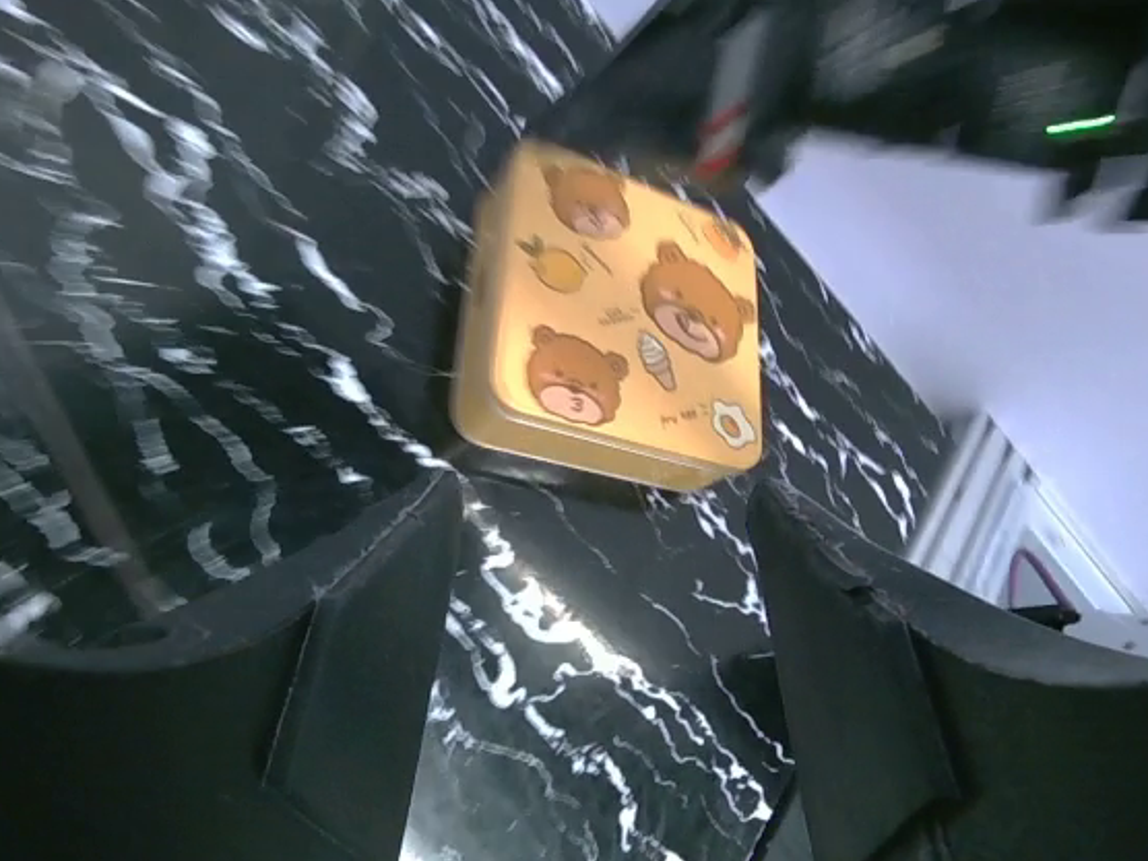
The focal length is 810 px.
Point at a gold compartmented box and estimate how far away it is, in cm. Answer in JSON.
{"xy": [606, 337], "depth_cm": 46.8}
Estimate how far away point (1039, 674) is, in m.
0.064
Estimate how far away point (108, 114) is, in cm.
42.8
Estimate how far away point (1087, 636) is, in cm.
42.3
